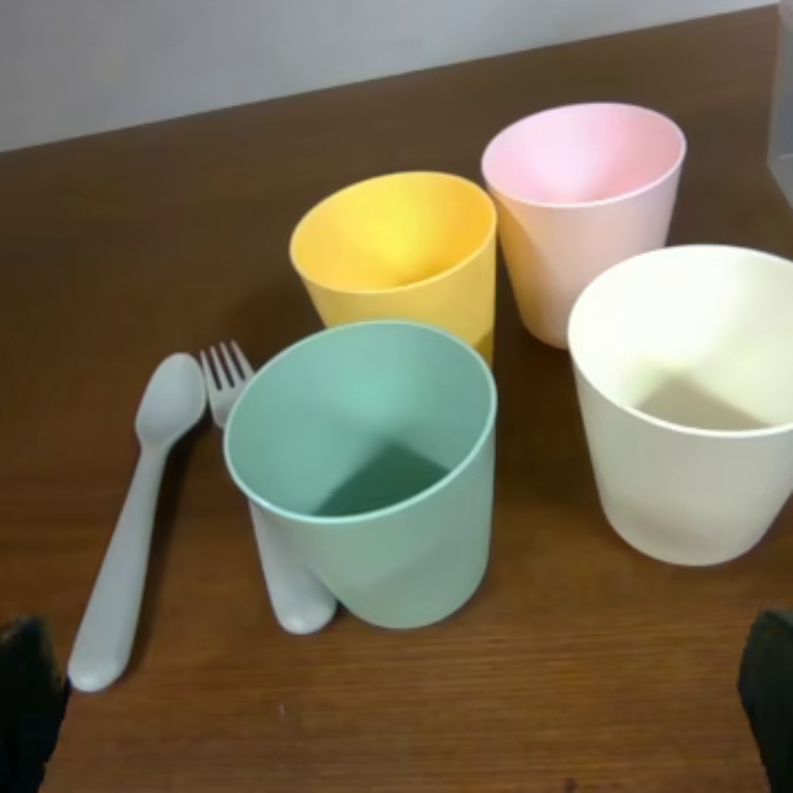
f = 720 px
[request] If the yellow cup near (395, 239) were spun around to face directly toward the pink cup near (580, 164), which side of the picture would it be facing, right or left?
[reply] right
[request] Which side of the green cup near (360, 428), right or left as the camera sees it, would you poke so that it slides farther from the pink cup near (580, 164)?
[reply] right
